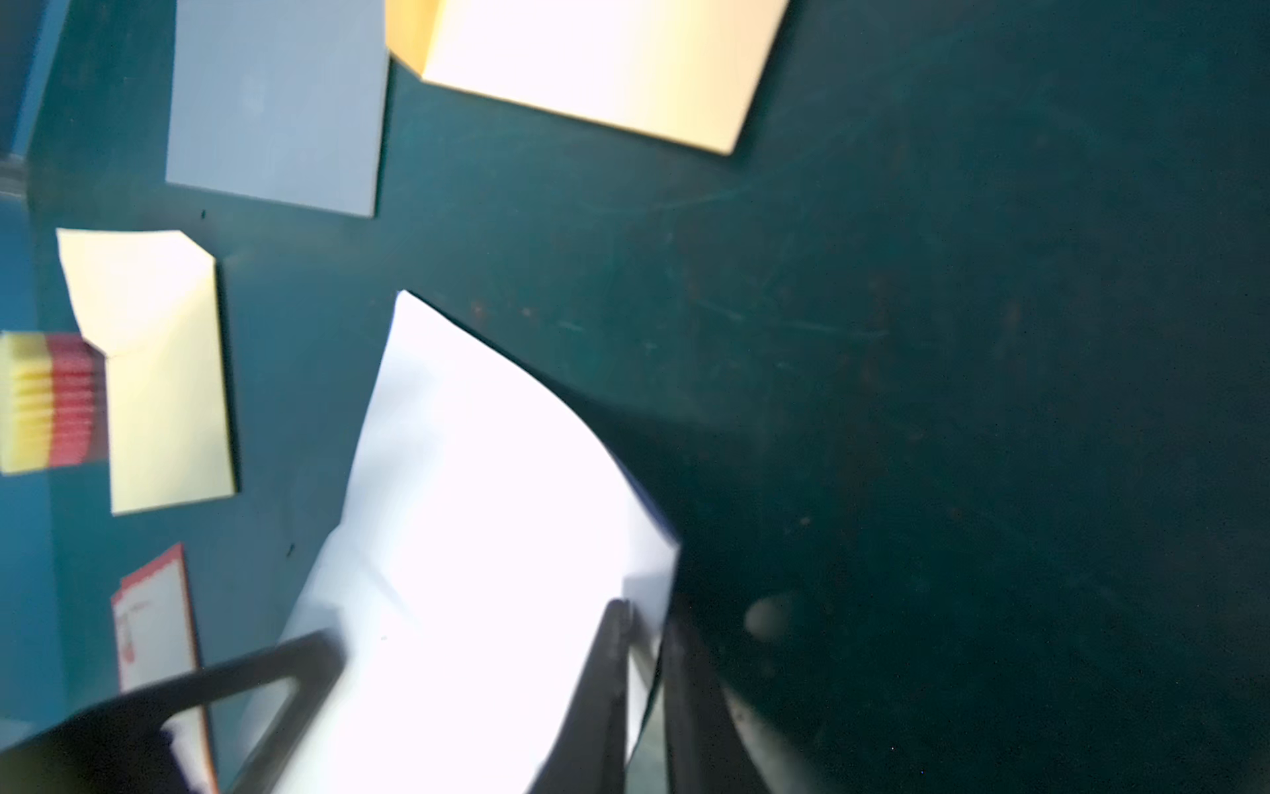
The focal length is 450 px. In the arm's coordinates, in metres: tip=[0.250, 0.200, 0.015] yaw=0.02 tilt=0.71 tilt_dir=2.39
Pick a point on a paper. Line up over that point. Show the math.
Paper: at (655, 67)
Spot straight below the gripper: (647, 618)
Offset right in the image ~ -0.001 m
Offset up in the image ~ 0.115 m
Image right, in the arm's axes = (cos(yaw), sin(yaw)) = (cos(0.02), sin(0.02)) = (1.000, 0.020)
Image up, in the arm's axes = (-sin(yaw), cos(yaw)) = (-0.020, 1.000)
Move = offset right * image right + offset up * image up = -0.001 * (1.000, 0.020) + 0.115 * (-0.020, 1.000) = (-0.003, 0.115) m
Goal = tip + move = (0.250, 0.200) + (-0.003, 0.115) = (0.247, 0.315) m
Distance to move = sqrt((-0.003)**2 + 0.115**2) = 0.115 m
Lined up before moving (within 0.02 m)? 0.115 >= 0.02, so no
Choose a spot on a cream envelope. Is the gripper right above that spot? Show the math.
Cream envelope: at (139, 276)
Spot straight below the gripper: (647, 618)
Offset right in the image ~ -0.338 m
Offset up in the image ~ 0.101 m
Image right, in the arm's axes = (cos(yaw), sin(yaw)) = (cos(0.02), sin(0.02)) = (1.000, 0.020)
Image up, in the arm's axes = (-sin(yaw), cos(yaw)) = (-0.020, 1.000)
Move = offset right * image right + offset up * image up = -0.338 * (1.000, 0.020) + 0.101 * (-0.020, 1.000) = (-0.340, 0.094) m
Goal = tip + move = (0.250, 0.200) + (-0.340, 0.094) = (-0.090, 0.294) m
Distance to move = sqrt((-0.340)**2 + 0.094**2) = 0.353 m
Lined up (within 0.02 m)? 0.353 >= 0.02, so no
